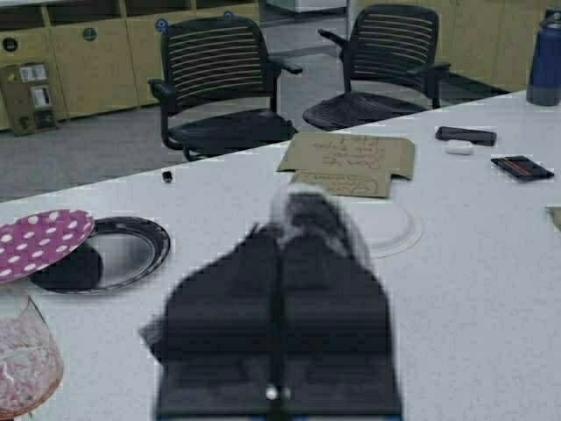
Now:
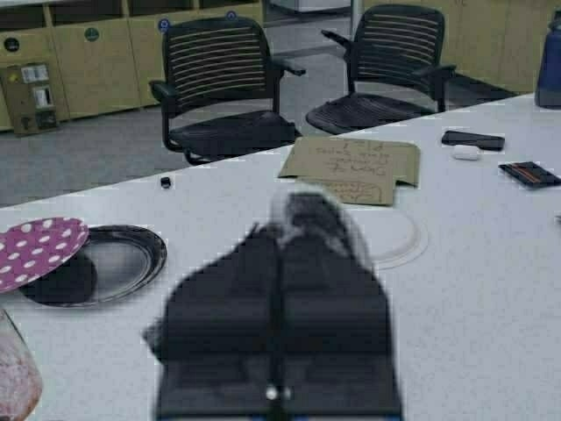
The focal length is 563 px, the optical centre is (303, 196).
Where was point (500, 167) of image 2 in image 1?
[492, 160]
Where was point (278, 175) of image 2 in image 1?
[277, 169]
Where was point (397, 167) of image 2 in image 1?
[392, 161]
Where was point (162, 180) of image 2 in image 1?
[164, 174]
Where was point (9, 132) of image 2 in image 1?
[8, 131]
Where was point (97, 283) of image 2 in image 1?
[104, 271]
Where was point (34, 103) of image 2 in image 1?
[33, 103]
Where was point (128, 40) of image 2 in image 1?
[126, 40]
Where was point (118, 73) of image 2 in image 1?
[116, 73]
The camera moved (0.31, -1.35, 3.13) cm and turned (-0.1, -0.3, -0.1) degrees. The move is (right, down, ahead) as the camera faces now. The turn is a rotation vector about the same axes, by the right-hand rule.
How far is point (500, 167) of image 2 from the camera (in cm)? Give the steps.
Match in image 1: (492, 160)
Lens distortion: small
Corrected for the turn = (492, 160) rotated by (0.1, 0.3, 0.1) degrees = (495, 159)
Shift in y = 159 - 167 = -8 px, too small to triangulate
Depth by eye: about 106.0 cm
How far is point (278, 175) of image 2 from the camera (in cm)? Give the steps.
Match in image 1: (277, 169)
Lens distortion: small
Corrected for the turn = (277, 169) rotated by (0.1, 0.3, 0.1) degrees = (280, 168)
Shift in y = 168 - 175 = -7 px, too small to triangulate
Depth by eye: about 107.7 cm
